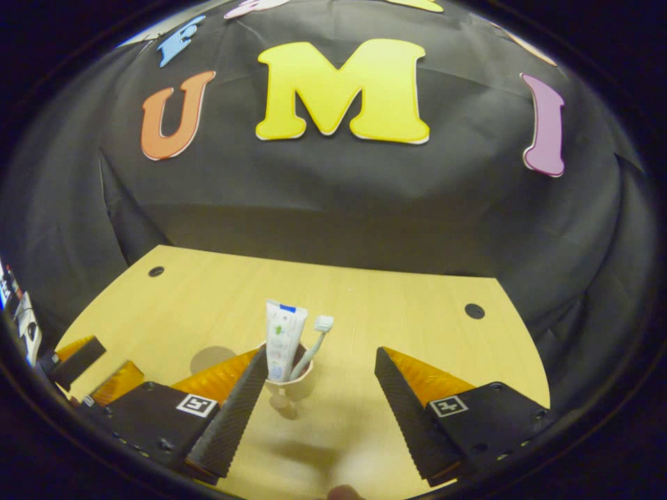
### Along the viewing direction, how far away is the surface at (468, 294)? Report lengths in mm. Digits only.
453

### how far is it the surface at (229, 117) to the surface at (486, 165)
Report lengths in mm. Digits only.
533

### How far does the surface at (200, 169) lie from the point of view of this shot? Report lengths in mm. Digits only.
448

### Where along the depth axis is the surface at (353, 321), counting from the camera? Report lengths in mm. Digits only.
387

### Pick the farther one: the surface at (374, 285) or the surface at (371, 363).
surface at (374, 285)

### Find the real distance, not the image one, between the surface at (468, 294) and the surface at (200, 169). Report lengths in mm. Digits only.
705

